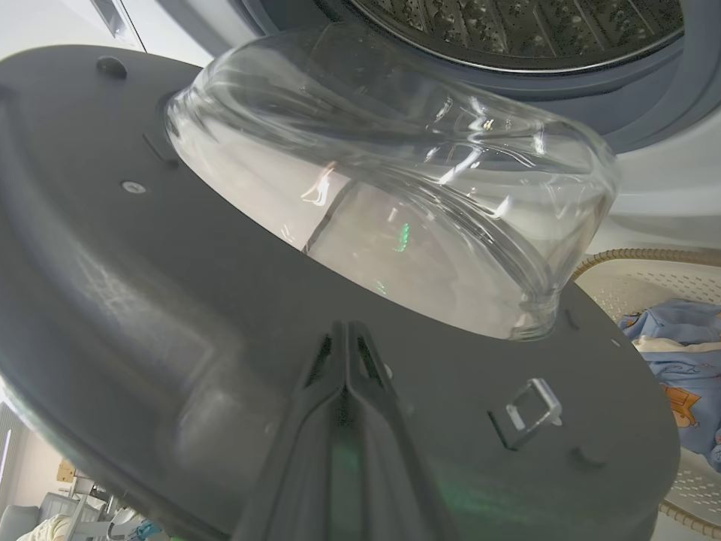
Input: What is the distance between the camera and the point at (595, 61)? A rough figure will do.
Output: Roughly 32 centimetres.
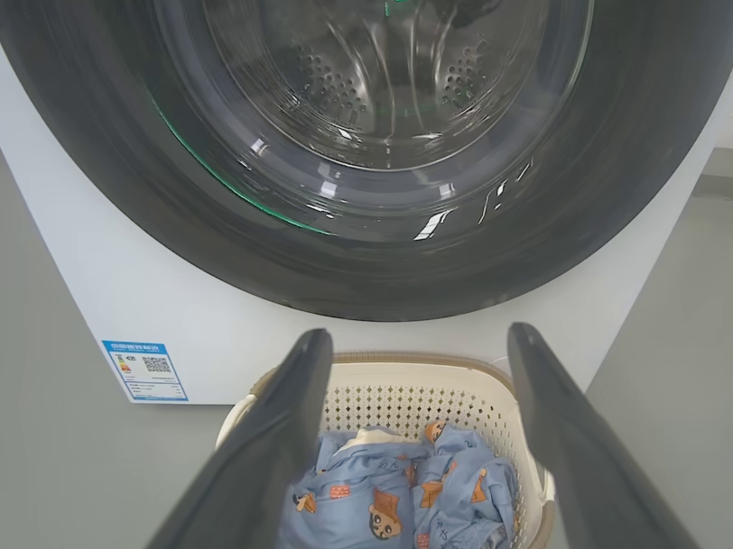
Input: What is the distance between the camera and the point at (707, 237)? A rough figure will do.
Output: Roughly 96 centimetres.
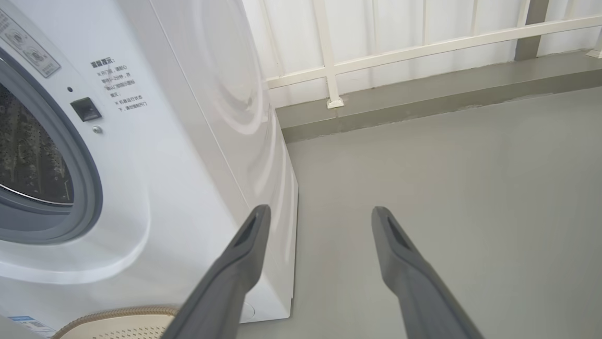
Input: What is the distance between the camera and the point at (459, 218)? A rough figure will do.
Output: Roughly 58 centimetres.
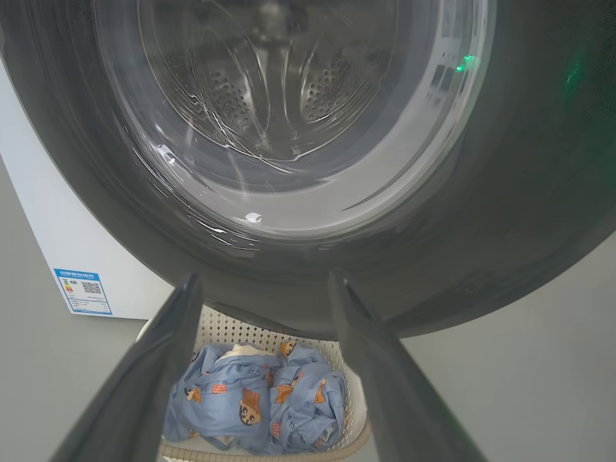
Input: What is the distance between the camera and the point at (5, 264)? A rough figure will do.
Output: Roughly 55 centimetres.
